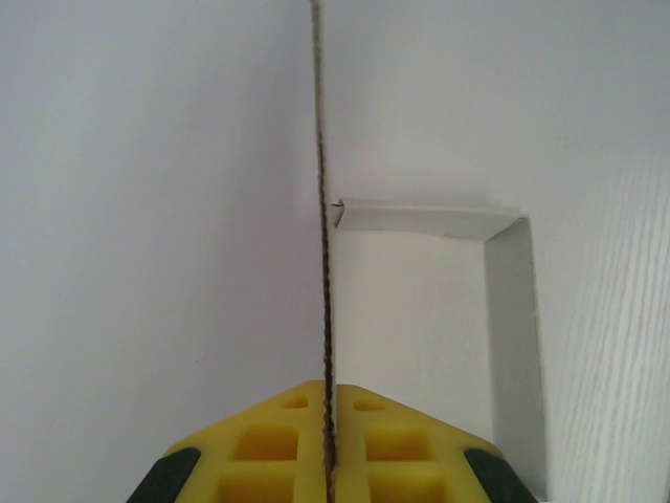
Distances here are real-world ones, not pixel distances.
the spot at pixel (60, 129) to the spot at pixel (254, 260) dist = 226 millimeters
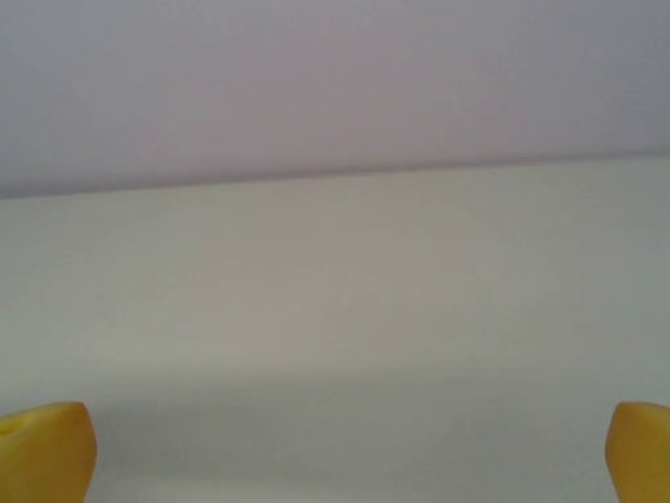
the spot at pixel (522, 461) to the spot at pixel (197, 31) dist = 528 millimeters
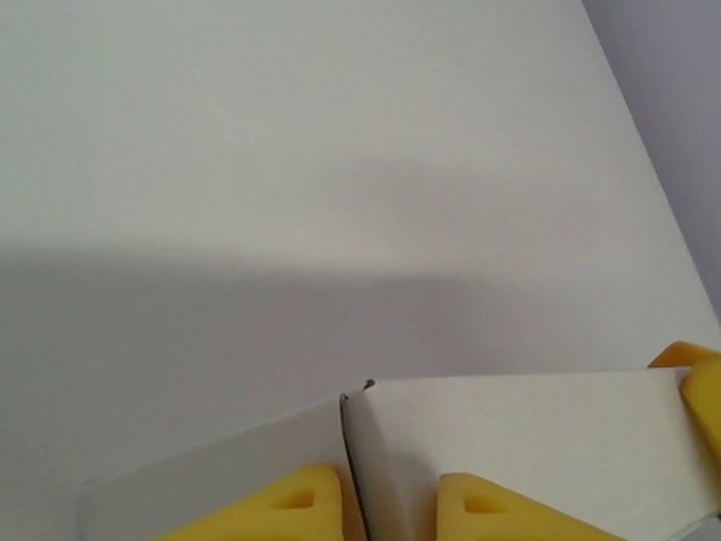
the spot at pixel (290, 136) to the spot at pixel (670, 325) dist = 343 millimeters
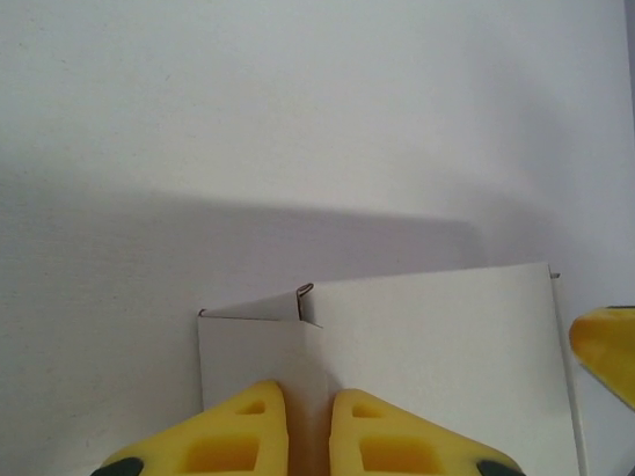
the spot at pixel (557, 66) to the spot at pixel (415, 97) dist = 235 millimeters
